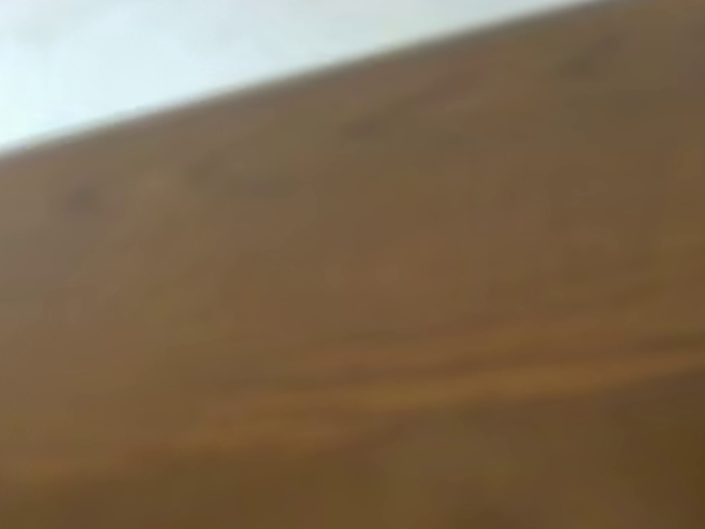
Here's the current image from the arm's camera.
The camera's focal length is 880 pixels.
Prompt: Estimate depth: the surface at (153,294). Roughly is fine.
Response: 47 centimetres

Prompt: Estimate how far from the lens the surface at (348,400) is. Roughly is fine.
Response: 35 centimetres

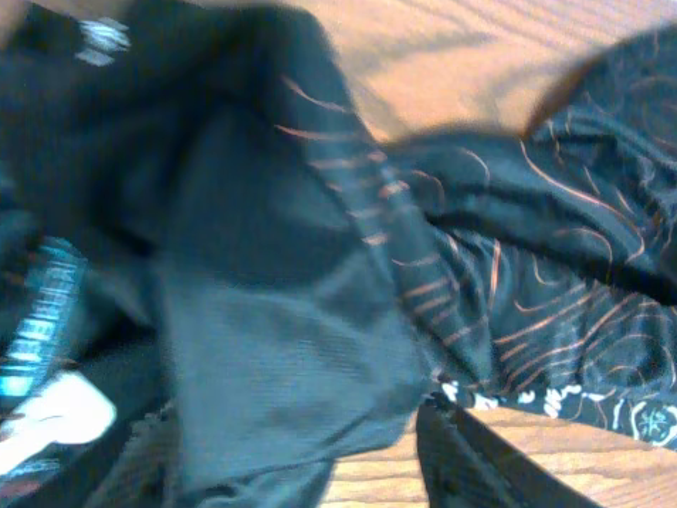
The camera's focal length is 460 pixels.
Prompt: Estimate depth: the surface at (494,275). Roughly is fine.
Response: 25 centimetres

Prompt: Estimate how far from the lens the surface at (115,368) is. Roughly is fine.
Response: 16 centimetres

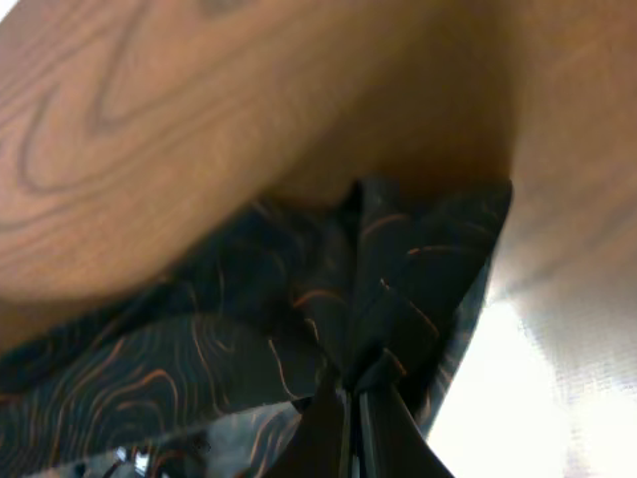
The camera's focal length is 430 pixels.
Prompt: Estimate depth: the surface at (174,185). Roughly is fine.
Response: 33 centimetres

Prompt: Estimate how far from the lens the surface at (231,21) is. Roughly is fine.
Response: 27 centimetres

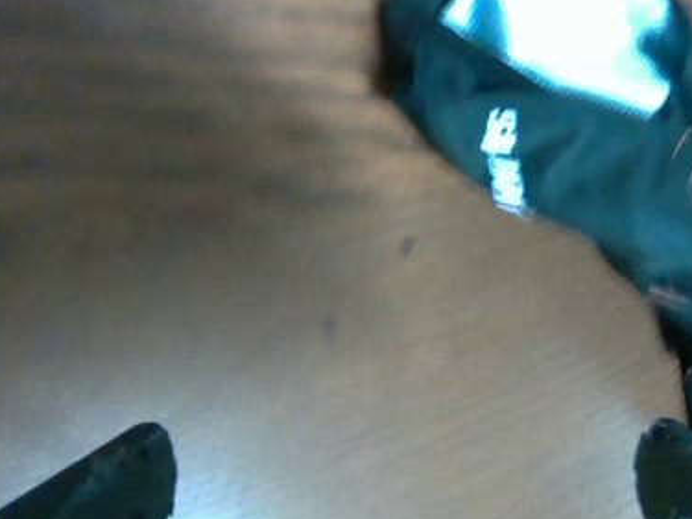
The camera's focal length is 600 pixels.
Prompt: Estimate depth: the surface at (23,224). Roughly is fine.
Response: 16 centimetres

Prompt: Estimate how far from the lens the surface at (499,274) is. Roughly is fine.
Response: 22 centimetres

